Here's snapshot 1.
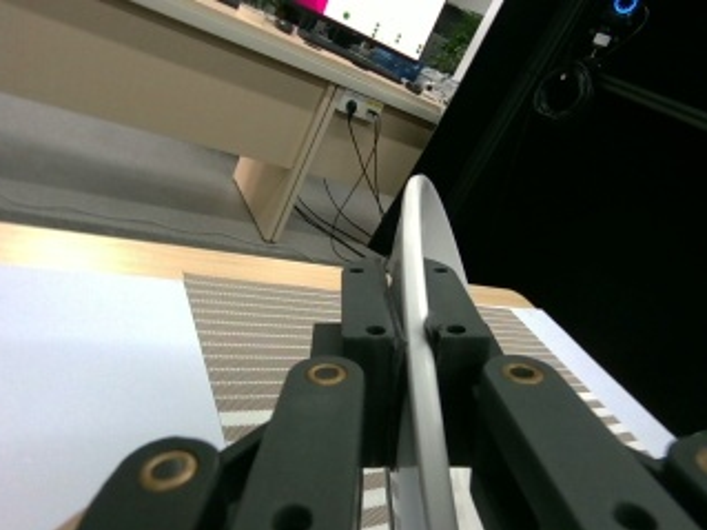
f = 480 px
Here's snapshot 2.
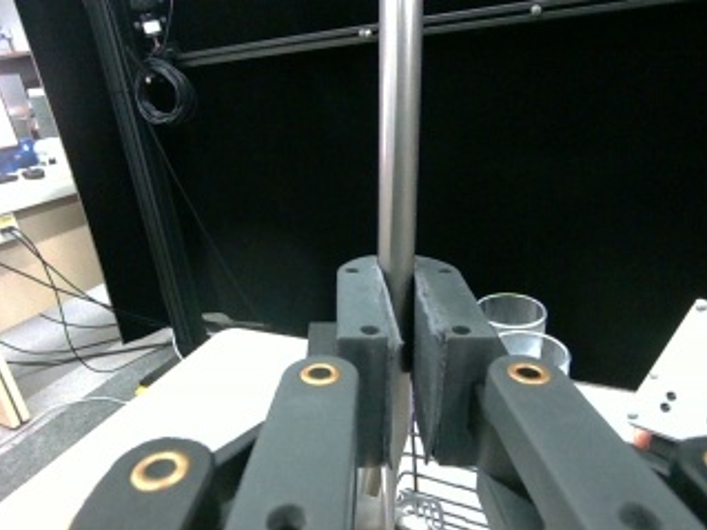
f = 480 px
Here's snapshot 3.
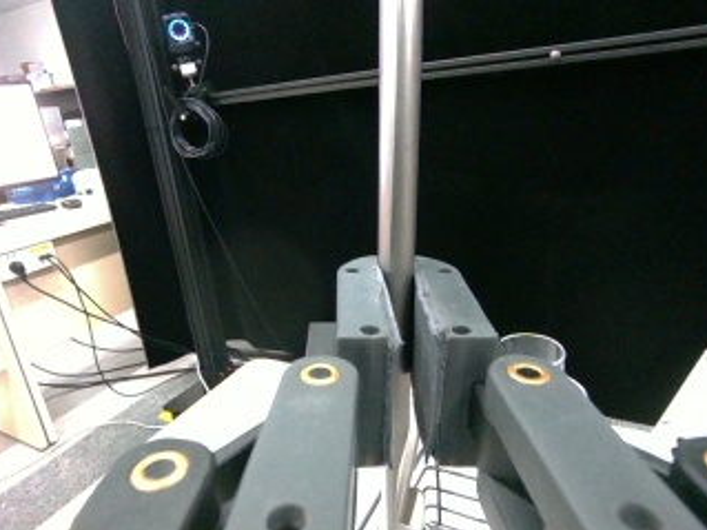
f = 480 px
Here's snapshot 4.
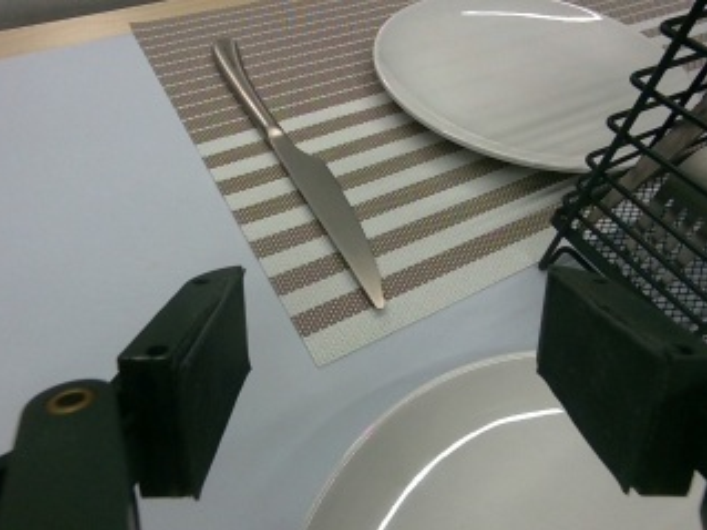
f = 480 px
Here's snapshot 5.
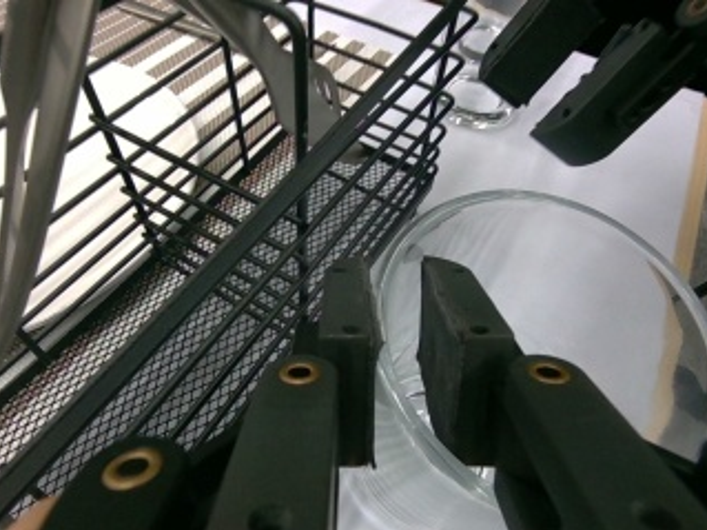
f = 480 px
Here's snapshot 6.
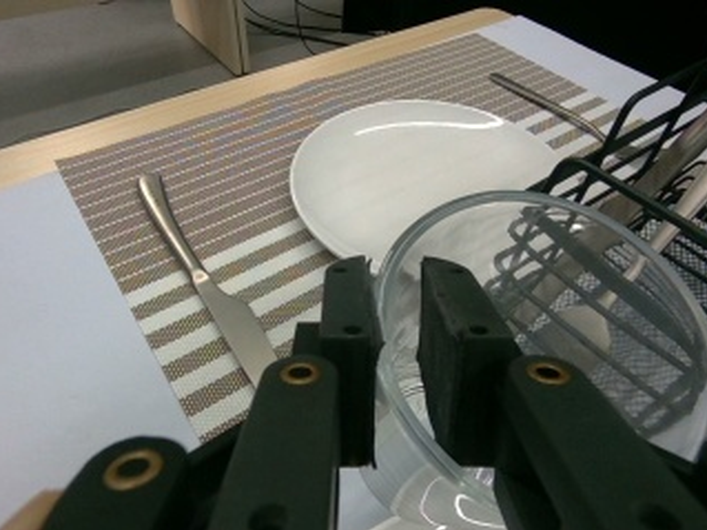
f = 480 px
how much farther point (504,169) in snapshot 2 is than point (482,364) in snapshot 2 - 99.6 cm
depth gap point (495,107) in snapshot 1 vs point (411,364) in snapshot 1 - 148.1 cm
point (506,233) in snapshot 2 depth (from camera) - 112.7 cm
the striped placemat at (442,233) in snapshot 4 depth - 23.5 cm
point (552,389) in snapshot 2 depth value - 6.8 cm
